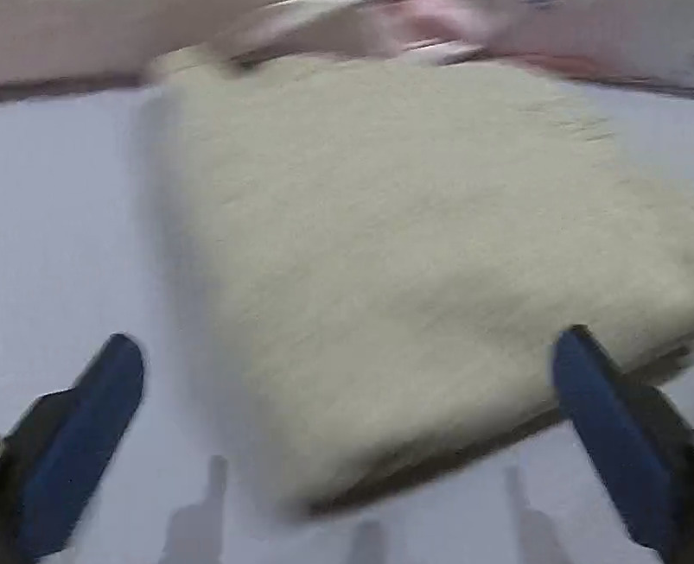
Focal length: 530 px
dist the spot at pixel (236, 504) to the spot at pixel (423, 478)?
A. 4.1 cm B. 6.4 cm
B
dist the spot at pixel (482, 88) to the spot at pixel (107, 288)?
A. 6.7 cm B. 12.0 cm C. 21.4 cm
C
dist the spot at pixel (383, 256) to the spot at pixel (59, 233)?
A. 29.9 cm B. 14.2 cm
B
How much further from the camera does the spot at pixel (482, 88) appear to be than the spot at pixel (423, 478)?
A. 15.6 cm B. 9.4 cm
B
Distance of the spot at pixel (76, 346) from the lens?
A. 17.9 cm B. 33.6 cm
A
